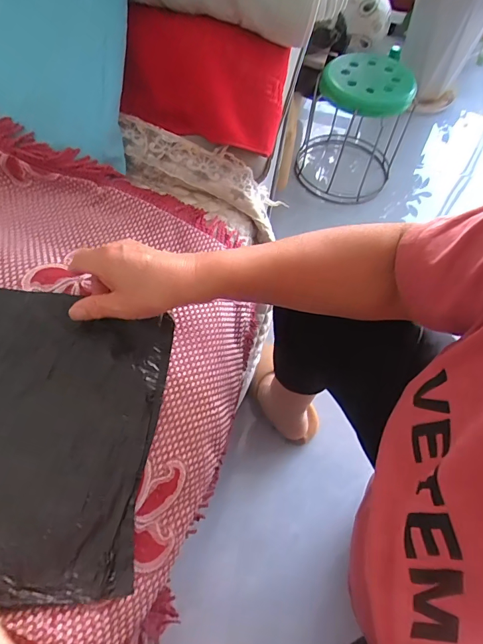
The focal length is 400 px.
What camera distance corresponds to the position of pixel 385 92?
102.1 cm

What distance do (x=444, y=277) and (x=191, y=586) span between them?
709mm

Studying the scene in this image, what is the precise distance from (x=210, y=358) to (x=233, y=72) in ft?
1.21

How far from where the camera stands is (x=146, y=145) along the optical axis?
1.729ft

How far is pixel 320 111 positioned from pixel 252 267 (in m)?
0.98

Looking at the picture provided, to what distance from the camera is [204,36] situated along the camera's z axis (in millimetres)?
493

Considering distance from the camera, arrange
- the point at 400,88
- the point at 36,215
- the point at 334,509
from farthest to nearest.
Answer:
the point at 400,88 > the point at 334,509 > the point at 36,215

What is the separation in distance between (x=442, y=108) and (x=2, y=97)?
163.4 cm

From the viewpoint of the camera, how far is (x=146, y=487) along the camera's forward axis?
1.197ft

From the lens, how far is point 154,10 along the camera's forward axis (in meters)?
0.49

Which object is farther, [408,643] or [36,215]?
[36,215]

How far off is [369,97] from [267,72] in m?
0.62

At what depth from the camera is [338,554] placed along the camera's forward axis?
772mm

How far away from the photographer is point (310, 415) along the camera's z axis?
0.81m

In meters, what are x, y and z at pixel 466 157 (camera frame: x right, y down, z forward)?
(1.186, -0.871, 2.122)

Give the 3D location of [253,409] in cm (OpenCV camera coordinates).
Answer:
(2.5, 18.0, 82.4)

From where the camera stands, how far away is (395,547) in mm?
299

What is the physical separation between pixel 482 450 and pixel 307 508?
619 mm

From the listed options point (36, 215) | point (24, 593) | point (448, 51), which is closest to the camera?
point (24, 593)

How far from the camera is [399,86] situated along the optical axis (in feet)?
3.35

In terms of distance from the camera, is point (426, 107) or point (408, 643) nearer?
point (408, 643)

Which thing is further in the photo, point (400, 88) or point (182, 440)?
point (400, 88)

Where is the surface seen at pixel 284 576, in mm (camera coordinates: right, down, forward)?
(82, 481, 760)
